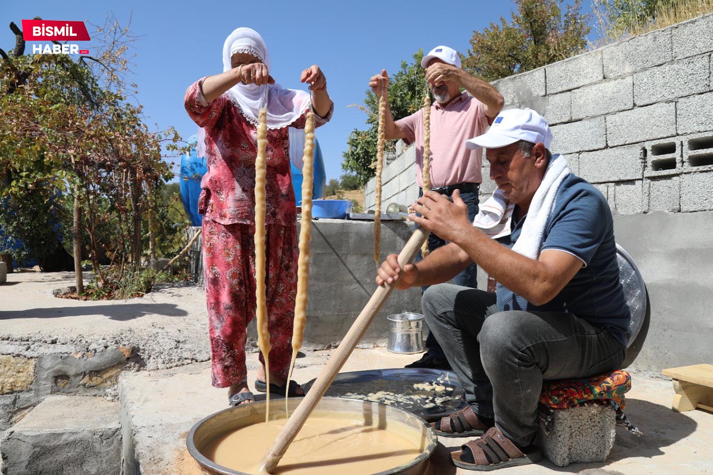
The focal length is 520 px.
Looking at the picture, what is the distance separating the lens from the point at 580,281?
5.99ft

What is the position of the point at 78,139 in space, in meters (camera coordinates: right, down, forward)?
(-3.07, -1.08, 5.71)

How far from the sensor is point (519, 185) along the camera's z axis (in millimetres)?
1883

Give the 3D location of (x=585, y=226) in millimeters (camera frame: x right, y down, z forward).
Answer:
(745, -37, 1686)

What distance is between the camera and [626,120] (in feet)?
11.0

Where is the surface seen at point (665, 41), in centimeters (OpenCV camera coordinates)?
(189, -120, 316)

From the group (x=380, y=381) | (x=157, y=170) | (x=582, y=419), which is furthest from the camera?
(x=157, y=170)

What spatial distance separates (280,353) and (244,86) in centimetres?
130

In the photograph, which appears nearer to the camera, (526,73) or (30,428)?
(30,428)

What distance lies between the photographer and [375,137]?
15742 mm

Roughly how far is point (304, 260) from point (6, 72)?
9149mm

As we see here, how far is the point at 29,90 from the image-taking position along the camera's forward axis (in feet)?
23.5

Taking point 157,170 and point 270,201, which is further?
point 157,170

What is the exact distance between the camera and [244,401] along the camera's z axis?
7.81 feet

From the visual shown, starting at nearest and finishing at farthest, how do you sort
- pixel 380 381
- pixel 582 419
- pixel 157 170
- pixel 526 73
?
1. pixel 582 419
2. pixel 380 381
3. pixel 526 73
4. pixel 157 170

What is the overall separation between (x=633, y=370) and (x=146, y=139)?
5509mm

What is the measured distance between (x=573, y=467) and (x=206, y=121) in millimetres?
2032

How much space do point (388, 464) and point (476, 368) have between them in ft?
2.08

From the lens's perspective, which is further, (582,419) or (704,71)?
(704,71)

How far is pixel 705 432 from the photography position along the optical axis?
2.21 m

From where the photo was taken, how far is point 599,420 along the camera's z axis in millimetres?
1825

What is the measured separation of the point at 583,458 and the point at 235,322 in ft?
5.10

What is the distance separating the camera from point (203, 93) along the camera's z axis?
2195 mm
